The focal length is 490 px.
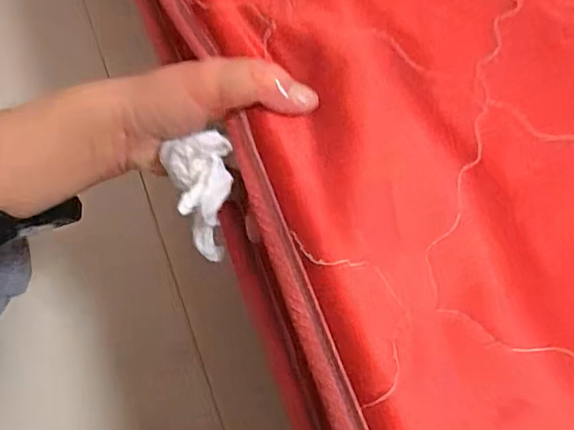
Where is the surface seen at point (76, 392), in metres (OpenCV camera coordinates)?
(-0.294, 0.246, 0.646)

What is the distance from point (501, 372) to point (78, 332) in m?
0.607

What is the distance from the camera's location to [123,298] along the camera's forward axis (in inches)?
26.77

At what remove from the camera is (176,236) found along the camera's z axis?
2.242 ft

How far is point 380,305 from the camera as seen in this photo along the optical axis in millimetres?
199

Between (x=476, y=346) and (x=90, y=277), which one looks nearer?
(x=476, y=346)

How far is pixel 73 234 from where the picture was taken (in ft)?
2.140

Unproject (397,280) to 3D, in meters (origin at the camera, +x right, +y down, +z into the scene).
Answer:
(0.040, 0.025, 0.203)

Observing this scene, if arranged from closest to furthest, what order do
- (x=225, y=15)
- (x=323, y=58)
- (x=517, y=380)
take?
(x=517, y=380), (x=323, y=58), (x=225, y=15)

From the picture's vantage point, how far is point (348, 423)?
0.641ft

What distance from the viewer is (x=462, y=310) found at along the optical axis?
200 millimetres

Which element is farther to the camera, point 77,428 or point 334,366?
point 77,428

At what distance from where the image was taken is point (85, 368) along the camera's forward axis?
2.155 ft

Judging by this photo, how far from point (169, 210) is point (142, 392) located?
257 millimetres

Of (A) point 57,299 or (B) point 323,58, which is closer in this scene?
(B) point 323,58

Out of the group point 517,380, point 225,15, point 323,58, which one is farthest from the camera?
point 225,15

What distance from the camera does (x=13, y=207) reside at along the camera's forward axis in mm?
265

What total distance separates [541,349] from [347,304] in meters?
0.068

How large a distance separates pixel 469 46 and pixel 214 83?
0.129 meters

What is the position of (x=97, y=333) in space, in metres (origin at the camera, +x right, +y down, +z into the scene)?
(-0.273, 0.170, 0.668)

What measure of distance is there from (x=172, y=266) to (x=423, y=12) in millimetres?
522

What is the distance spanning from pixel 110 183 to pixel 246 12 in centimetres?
44.7

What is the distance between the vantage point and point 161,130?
24.7cm
